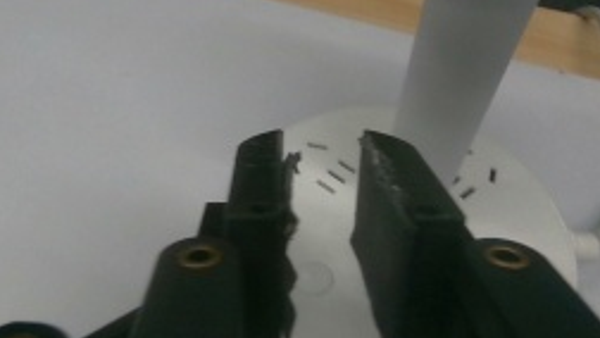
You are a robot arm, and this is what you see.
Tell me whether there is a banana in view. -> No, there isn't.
depth check: pixel (77, 120) beyond pixel (546, 65)? Yes or no? -> no
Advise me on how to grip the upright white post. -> Close the jaws around its sides.
how far pixel (191, 196) from the spot @ (470, 44) -> about 13.7 cm
Say whether the spot @ (470, 44) sits closer to the lens than pixel (198, 55) does. Yes or no? -> yes
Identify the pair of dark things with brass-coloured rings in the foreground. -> They are the jaws of the gripper.
